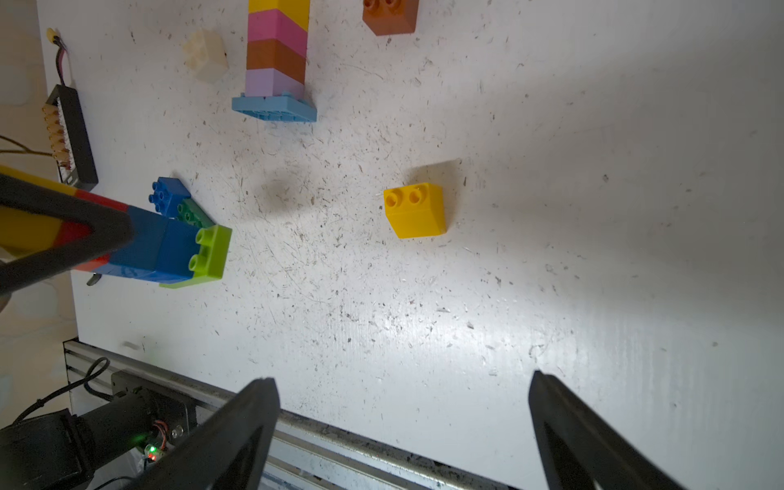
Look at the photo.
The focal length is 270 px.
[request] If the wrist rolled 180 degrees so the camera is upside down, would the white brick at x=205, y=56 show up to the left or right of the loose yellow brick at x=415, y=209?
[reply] right
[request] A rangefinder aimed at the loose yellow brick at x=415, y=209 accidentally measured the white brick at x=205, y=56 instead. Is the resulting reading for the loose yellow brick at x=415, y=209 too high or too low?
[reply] too high
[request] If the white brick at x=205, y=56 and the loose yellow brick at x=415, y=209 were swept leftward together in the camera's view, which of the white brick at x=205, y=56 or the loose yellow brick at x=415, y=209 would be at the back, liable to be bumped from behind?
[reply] the loose yellow brick
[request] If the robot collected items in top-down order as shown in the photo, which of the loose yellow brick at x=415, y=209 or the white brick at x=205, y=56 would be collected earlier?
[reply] the white brick
